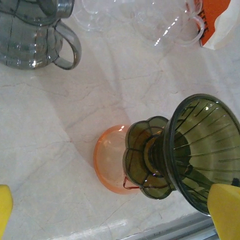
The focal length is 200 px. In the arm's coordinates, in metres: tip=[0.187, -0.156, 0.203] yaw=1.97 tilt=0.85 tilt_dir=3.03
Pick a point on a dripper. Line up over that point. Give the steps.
Dripper: at (206, 150)
Where the gripper would land: (37, 181)
Error right in the picture ≈ 0.152 m
Error up in the picture ≈ 0.033 m
Picture right, in the arm's axes = (cos(yaw), sin(yaw)) = (cos(1.97), sin(1.97)) = (-0.389, 0.921)
Picture up, in the arm's axes = (-sin(yaw), cos(yaw)) = (-0.921, -0.389)
Move = error right · picture right + error up · picture up = 0.152 · (-0.389, 0.921) + 0.033 · (-0.921, -0.389) = (-0.090, 0.127) m
New position = tip + move = (0.187, -0.156) + (-0.090, 0.127) = (0.097, -0.029) m
Length of the move = √((-0.090)² + 0.127²) = 0.156 m
Already lined up (within 0.02 m)? 0.156 ≥ 0.02, so no
